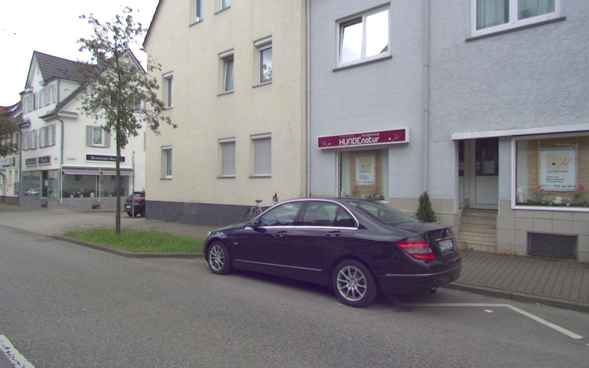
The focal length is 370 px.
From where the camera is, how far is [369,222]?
4.98 metres

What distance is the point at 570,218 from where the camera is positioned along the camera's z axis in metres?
7.27

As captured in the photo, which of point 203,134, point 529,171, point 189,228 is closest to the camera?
point 529,171

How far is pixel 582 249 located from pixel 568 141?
2.00m

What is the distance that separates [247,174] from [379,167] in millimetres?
4391

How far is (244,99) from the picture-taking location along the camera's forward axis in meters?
12.2

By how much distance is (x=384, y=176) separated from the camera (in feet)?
32.4

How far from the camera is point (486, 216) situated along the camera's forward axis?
8.79 metres

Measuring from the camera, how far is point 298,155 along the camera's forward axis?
1081 centimetres

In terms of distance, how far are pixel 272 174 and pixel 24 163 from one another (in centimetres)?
2616

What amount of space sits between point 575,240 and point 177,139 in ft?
41.3

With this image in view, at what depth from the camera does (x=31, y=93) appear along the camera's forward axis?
1047 inches

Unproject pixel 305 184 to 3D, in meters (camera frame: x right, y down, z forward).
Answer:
(0.29, 0.02, 10.91)

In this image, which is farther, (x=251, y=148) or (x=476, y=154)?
(x=251, y=148)

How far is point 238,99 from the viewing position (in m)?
12.3

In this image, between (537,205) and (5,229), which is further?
(5,229)

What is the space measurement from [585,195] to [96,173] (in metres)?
26.2

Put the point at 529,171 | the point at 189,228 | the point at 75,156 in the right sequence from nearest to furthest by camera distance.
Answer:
1. the point at 529,171
2. the point at 189,228
3. the point at 75,156

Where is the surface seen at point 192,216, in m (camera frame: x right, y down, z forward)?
(-3.91, 1.20, 13.88)

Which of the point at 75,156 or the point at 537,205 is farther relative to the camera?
the point at 75,156

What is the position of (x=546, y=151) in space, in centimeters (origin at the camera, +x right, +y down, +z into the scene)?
(503, -63, 774)

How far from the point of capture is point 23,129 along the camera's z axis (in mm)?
27750

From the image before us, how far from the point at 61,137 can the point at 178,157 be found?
13.8m
